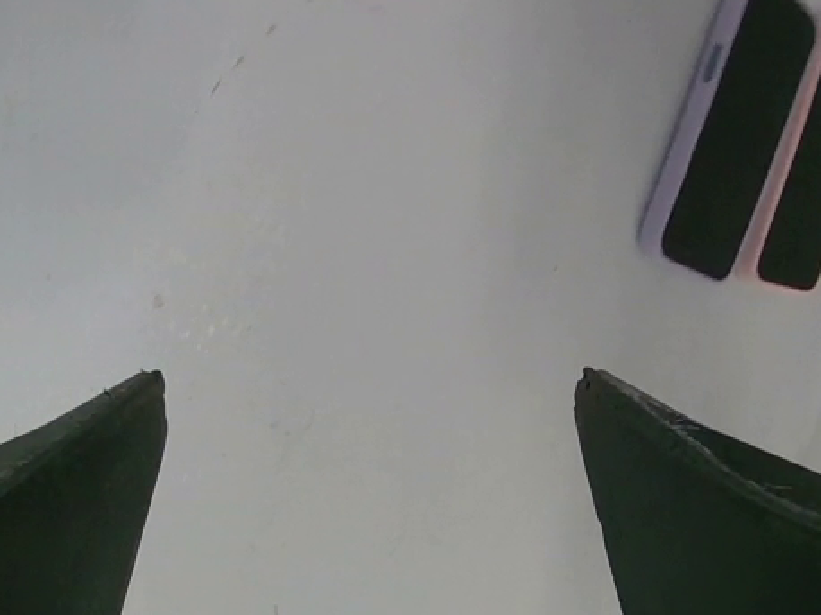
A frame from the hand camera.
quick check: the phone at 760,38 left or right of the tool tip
right

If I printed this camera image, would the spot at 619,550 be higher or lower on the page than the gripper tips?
lower

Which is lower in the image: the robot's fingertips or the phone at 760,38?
the robot's fingertips

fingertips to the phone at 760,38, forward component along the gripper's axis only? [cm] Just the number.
23.3

